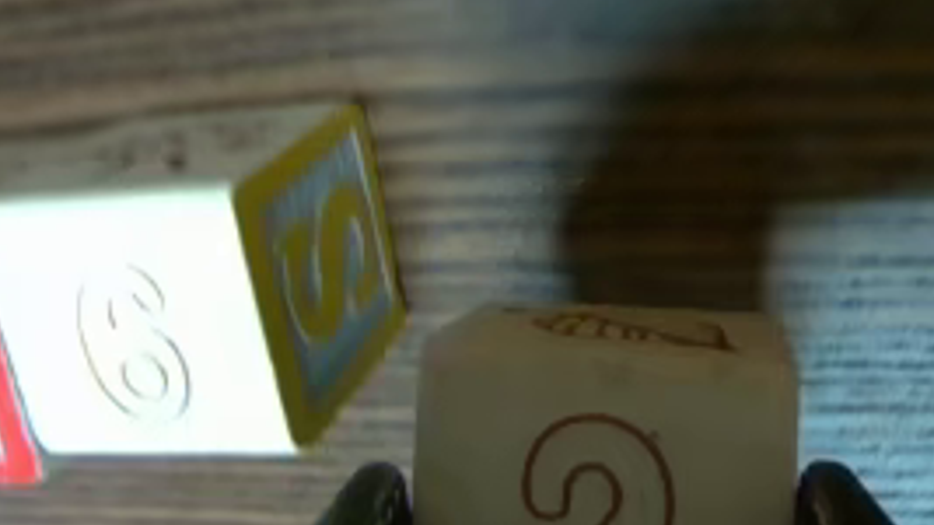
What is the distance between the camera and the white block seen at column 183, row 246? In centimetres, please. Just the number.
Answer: 10.7
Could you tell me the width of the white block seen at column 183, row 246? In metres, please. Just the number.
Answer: 0.040
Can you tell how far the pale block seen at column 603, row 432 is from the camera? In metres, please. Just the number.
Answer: 0.087
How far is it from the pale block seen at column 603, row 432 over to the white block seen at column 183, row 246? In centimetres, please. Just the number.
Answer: 4.6
